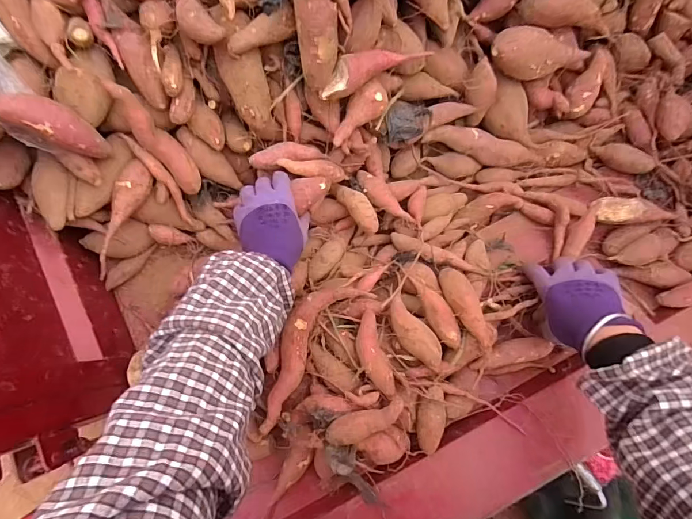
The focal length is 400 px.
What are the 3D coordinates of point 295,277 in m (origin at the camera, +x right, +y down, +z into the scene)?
(-0.072, 0.026, 0.567)

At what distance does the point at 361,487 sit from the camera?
485 mm

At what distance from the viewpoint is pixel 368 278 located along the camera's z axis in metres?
0.552

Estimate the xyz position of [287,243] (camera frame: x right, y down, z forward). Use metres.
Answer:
(-0.075, -0.021, 0.511)

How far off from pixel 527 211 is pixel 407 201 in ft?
0.596

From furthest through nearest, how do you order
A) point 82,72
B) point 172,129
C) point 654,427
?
point 172,129, point 82,72, point 654,427

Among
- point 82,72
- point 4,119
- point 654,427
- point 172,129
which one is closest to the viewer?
point 654,427

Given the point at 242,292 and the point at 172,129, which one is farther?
the point at 172,129

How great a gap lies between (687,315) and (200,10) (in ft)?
2.434

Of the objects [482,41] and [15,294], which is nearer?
[15,294]

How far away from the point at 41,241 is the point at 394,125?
0.520 metres

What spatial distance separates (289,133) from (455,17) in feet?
0.947

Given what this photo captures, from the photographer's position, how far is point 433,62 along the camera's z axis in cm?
61.0

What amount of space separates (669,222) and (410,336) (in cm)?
44.1

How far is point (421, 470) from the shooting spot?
49.2 centimetres

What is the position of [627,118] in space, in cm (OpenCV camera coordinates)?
(45.6, -22.8, 64.6)

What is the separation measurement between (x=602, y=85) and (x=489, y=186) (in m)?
0.254

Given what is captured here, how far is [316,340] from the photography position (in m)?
0.541

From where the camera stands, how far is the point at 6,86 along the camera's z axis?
1.554 feet

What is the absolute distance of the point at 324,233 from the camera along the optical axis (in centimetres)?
60.7

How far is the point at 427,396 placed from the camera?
1.584 feet

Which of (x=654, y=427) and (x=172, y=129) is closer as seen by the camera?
(x=654, y=427)

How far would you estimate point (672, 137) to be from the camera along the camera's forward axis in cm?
59.8
